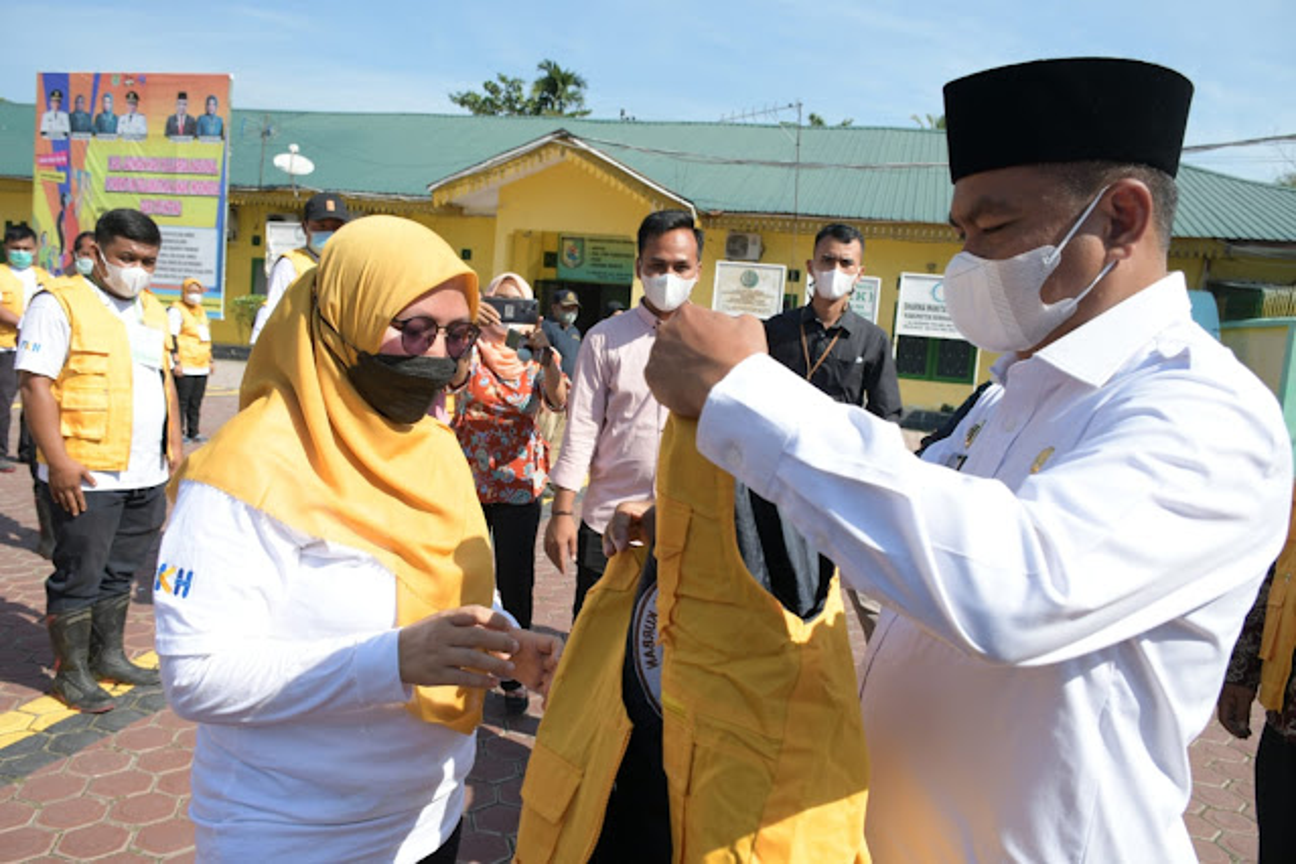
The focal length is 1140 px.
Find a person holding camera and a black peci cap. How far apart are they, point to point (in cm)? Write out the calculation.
Person holding camera: at (512, 437), depth ≈ 342.7 cm
Black peci cap: at (1067, 114), depth ≈ 121.7 cm
Offset in the image plane ≈ 92.6 cm
Depth offset = 342.7 − 121.7 = 221.0 cm
Distance = √(offset in the image plane² + depth offset²) = √(92.6² + 221.0²) = 239.6 cm
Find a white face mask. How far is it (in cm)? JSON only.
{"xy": [1011, 295], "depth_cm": 127.1}
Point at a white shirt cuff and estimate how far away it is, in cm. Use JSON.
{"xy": [755, 418], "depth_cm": 104.0}
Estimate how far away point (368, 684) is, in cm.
143.7
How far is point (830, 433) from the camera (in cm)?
102.2
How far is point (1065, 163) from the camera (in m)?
1.217
